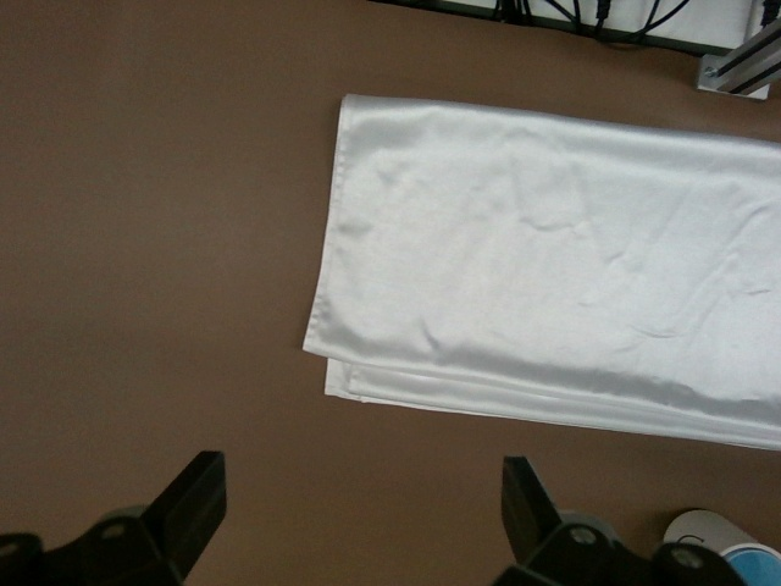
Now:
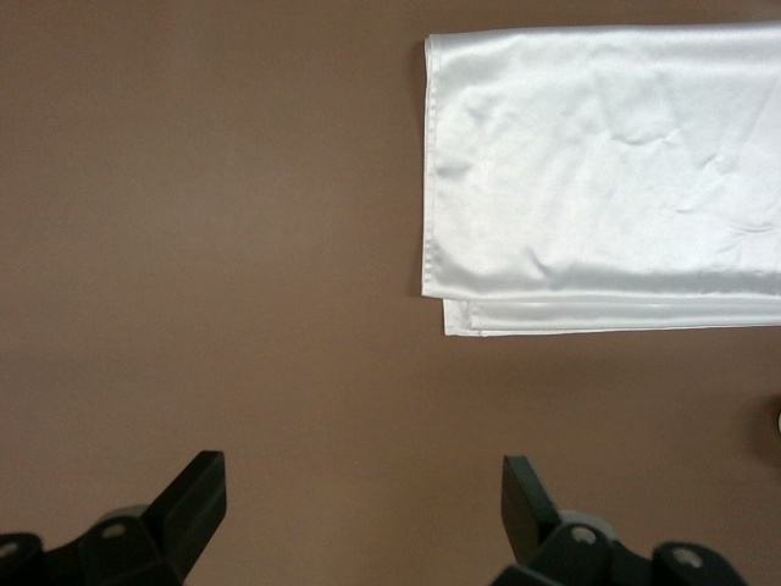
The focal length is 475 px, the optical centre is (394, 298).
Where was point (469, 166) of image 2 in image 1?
[371, 227]
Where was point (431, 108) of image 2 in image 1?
[339, 164]
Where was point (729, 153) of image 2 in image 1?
[636, 253]
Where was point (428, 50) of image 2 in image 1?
[342, 108]
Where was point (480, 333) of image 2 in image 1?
[359, 398]
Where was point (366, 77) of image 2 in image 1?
[283, 126]
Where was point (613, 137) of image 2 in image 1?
[521, 219]
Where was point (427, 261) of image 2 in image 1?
[314, 316]
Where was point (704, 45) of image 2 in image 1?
[620, 144]
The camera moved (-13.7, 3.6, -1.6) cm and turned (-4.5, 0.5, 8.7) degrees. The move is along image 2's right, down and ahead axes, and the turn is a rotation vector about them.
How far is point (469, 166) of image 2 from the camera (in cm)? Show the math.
In image 1: (371, 227)
Lens distortion: small
Without the rotation = (371, 227) rotated by (4.5, -0.5, -8.7) degrees = (353, 193)
Parallax in x = 353 - 469 = -116 px
Pixels from centre = 353 - 394 = -41 px
Depth = (focal length · move right - pixels from centre · move ahead) / parallax = (475 · (-13.7) - (-41) · (-1.6)) / (-116) = (-6507.5 - 65.6) / (-116) = -6573.1 / (-116) = 56.7 cm
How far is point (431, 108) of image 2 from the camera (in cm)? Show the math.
In image 1: (339, 164)
Lens distortion: small
Without the rotation = (339, 164) rotated by (4.5, -0.5, -8.7) degrees = (310, 133)
Parallax in x = 310 - 431 = -121 px
Pixels from centre = 310 - 394 = -84 px
Depth = (focal length · move right - pixels from centre · move ahead) / parallax = (475 · (-13.7) - (-84) · (-1.6)) / (-121) = (-6507.5 - 134.4) / (-121) = -6641.9 / (-121) = 54.9 cm
